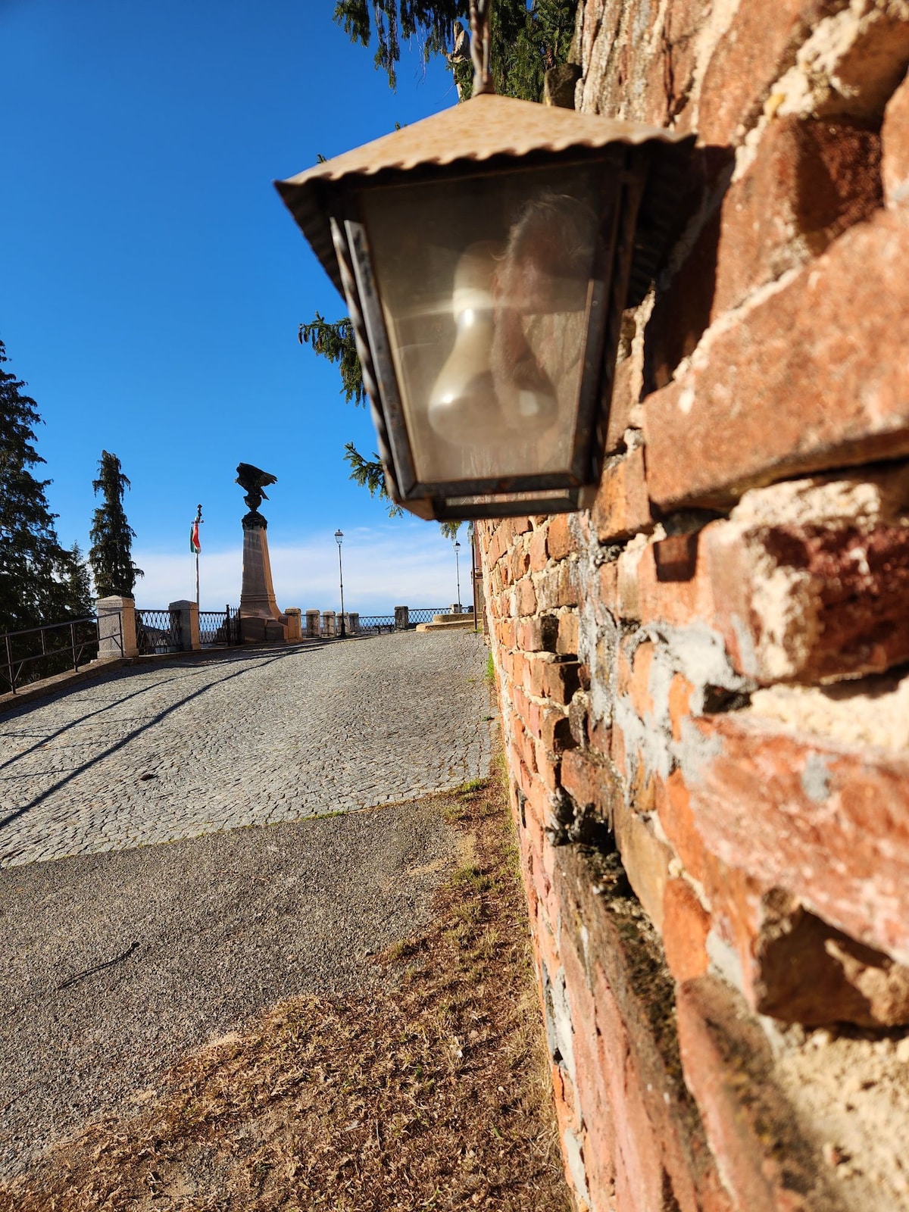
**Question:** Does the lantern roof at (482, 145) sit beyond the 10 inches mark from the camera? True or false?
**Answer:** True.

**Question:** Which lies at a shorter distance from the camera: the red brick at (794, 203) or the wall-mounted lantern at (491, 291)?
**Answer:** The red brick.

**Question:** the depth at the lantern metal frame at (611, 273)? Round it.
**Answer:** ~18 inches.

**Question:** The lantern glass pane at (488, 313): more than 40 inches from the lens or not? True or false?
**Answer:** False.

**Question:** Could you check if point (446, 288) is closer to the camera than 50 inches? True or false?
**Answer:** True.

**Question:** Say the depth of point (869, 16). Round it.
**Answer:** ~14 inches.

